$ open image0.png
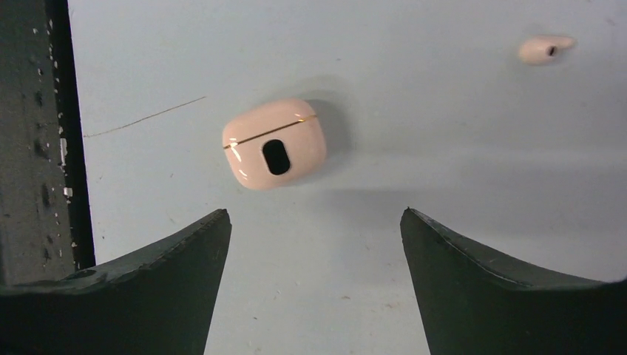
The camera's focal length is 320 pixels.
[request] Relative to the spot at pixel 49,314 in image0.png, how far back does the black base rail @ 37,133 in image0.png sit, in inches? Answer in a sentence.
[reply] With the spot at pixel 49,314 in image0.png set to zero depth, the black base rail @ 37,133 in image0.png sits at 5.2 in.
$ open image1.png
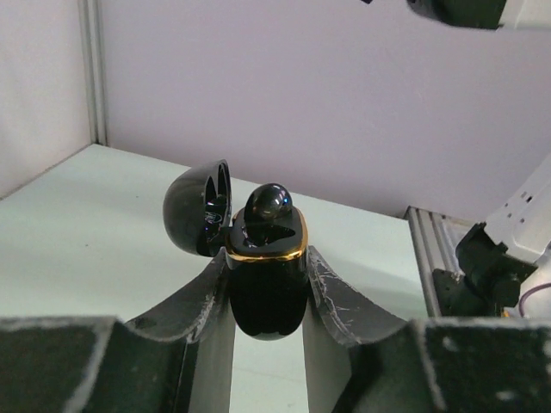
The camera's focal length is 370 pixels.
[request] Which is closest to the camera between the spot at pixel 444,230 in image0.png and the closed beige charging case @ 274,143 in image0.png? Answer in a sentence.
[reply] Of the closed beige charging case @ 274,143 in image0.png and the spot at pixel 444,230 in image0.png, the one nearer the lens is the spot at pixel 444,230 in image0.png.
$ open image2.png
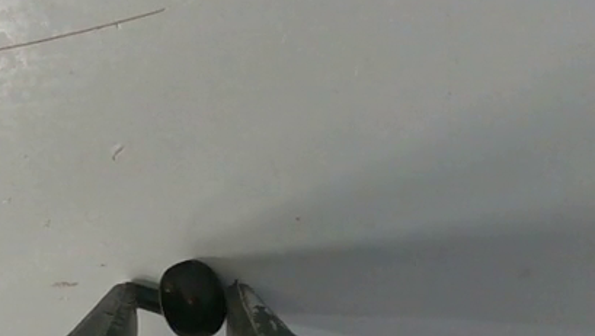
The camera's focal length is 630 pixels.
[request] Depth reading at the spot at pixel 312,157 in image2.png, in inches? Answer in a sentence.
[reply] The camera sees the spot at pixel 312,157 in image2.png at a depth of 4.9 in.
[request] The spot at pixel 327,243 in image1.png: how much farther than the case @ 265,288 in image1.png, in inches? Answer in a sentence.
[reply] Depth-wise, the spot at pixel 327,243 in image1.png exceeds the case @ 265,288 in image1.png by 22.1 in.
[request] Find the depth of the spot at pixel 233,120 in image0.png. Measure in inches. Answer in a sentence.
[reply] By my estimate, the spot at pixel 233,120 in image0.png is 6.7 in from the camera.
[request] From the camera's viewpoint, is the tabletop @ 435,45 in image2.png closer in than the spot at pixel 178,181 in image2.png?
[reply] yes
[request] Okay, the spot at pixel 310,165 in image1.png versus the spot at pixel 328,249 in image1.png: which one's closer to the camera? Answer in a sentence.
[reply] Of the two, the spot at pixel 310,165 in image1.png and the spot at pixel 328,249 in image1.png, the one nearest the camera is the spot at pixel 328,249 in image1.png.
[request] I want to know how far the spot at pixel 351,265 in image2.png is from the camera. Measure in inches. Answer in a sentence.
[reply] The camera is separated from the spot at pixel 351,265 in image2.png by 5.3 in.
